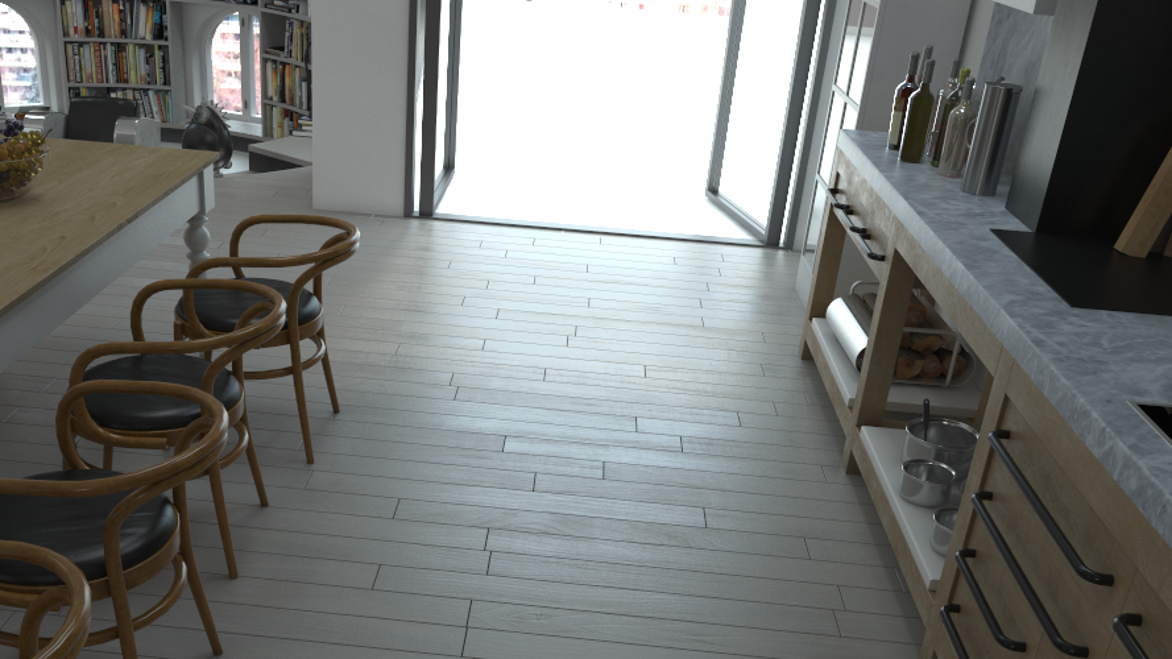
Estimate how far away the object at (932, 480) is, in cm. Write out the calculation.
Opposite edges: (901, 482), (964, 482)
Physical size ≈ 18.5 cm
Apparent size = 964 - 901 = 63 px
Focal length ≈ 1170 px
Distance = focal length * physical size / apparent size = 1170 * 18.5 / 63 = 343.6 cm
